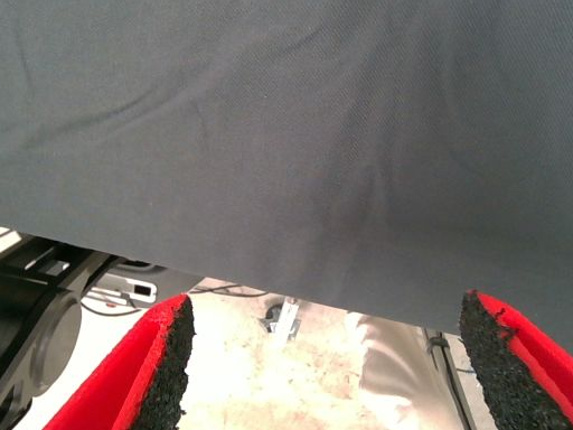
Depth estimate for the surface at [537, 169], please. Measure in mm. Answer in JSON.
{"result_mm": 194}
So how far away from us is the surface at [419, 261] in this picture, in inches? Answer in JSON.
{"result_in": 8.8}
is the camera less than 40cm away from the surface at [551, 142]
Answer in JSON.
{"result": true}
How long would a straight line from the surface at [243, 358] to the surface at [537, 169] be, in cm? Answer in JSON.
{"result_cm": 169.4}
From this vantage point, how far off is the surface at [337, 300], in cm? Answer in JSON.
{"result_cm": 24.2}
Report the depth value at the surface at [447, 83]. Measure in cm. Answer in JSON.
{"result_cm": 17.6}
